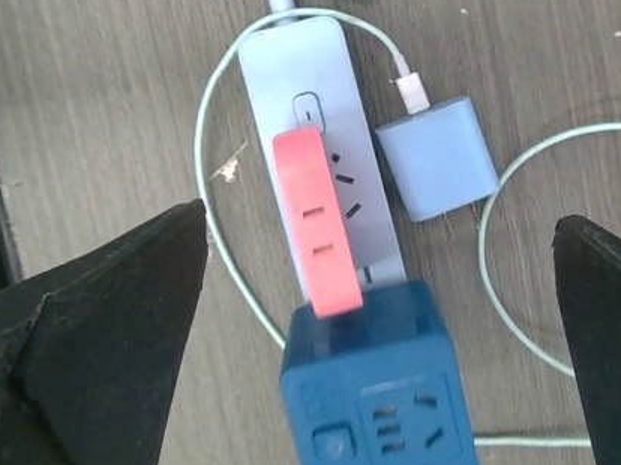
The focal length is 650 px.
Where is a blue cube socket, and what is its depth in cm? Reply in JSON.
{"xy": [371, 384], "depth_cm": 21.4}
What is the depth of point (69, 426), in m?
0.088
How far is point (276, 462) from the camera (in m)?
0.304
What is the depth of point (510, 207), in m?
0.303
